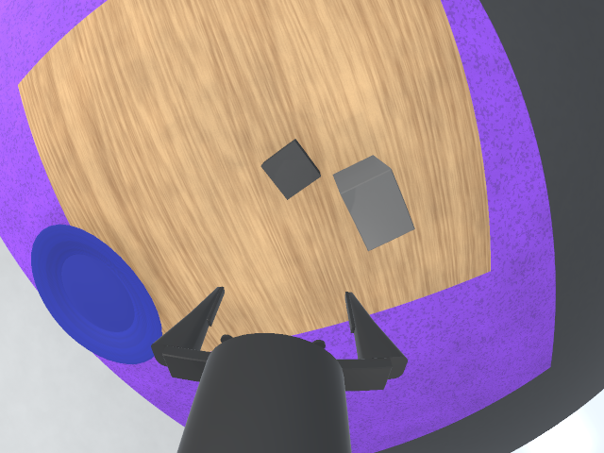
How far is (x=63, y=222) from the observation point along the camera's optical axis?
236 millimetres

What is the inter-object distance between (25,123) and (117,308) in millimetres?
229

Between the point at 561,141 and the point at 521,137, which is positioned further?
the point at 561,141

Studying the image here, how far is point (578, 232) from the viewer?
3.480 feet

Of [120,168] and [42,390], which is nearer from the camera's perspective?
[120,168]

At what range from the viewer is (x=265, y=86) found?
0.191 m

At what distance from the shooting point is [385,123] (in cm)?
20.0

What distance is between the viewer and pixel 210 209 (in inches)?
9.00

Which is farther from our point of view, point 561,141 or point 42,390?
point 561,141

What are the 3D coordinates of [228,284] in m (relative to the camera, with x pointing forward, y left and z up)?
(0.257, 0.067, -0.053)

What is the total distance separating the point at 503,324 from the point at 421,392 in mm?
142

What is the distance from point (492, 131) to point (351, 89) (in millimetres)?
125

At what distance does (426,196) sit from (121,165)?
257 millimetres

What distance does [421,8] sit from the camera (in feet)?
0.533

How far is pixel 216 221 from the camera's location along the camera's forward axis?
0.763 ft

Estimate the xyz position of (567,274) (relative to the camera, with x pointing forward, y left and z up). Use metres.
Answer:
(1.162, -1.514, -0.272)

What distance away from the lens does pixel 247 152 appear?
0.210 metres
